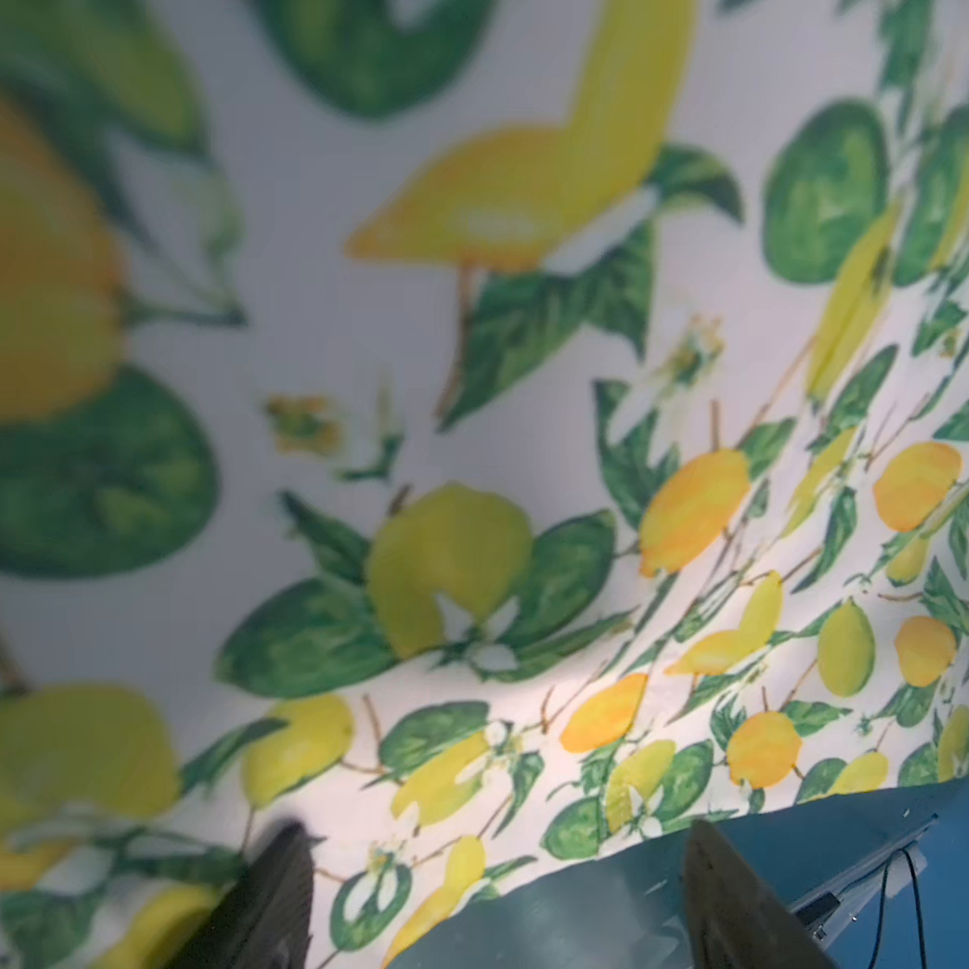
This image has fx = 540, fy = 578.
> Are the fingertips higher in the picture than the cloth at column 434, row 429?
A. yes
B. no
B
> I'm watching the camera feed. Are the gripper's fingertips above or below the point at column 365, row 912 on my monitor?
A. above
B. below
A
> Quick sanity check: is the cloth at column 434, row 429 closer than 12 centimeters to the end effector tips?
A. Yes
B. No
A
